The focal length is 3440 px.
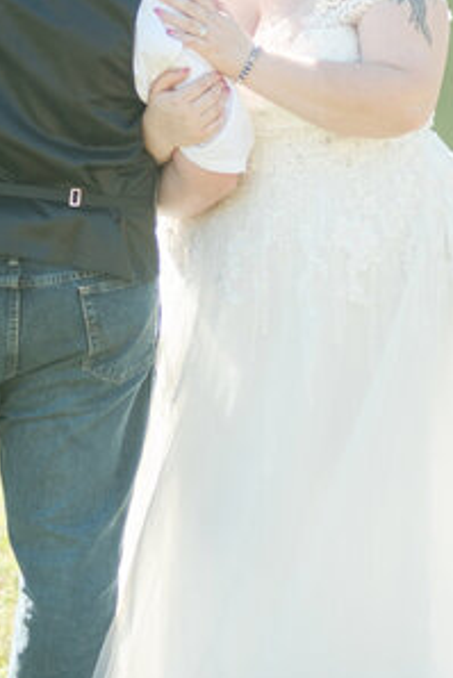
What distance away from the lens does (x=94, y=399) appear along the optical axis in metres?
5.83

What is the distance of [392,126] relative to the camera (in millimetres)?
6271

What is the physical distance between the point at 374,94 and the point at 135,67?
0.70 meters

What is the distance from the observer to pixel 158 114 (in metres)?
5.77

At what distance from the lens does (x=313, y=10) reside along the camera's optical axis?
6.42 metres

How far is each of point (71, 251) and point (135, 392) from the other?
1.39 feet

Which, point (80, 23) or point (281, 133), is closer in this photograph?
point (80, 23)

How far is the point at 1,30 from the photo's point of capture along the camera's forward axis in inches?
214

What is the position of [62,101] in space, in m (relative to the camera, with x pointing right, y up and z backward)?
(-0.26, 0.38, -5.53)

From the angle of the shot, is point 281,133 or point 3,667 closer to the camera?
point 281,133

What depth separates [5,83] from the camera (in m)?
5.48

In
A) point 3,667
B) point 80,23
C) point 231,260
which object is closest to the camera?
point 80,23

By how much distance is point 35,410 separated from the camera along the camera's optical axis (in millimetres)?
5803

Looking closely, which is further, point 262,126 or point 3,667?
point 3,667

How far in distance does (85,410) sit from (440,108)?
78.4 ft

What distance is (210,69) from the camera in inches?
230

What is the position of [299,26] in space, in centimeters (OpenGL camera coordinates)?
(14, 59, -643)

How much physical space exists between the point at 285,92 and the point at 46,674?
112cm

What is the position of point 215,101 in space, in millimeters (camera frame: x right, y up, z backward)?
(-19, 404, -5842)

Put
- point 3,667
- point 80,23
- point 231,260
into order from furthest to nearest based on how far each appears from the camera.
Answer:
point 3,667 → point 231,260 → point 80,23

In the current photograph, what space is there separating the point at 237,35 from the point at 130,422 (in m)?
0.70

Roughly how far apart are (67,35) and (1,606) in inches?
123

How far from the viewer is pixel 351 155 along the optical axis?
21.5ft
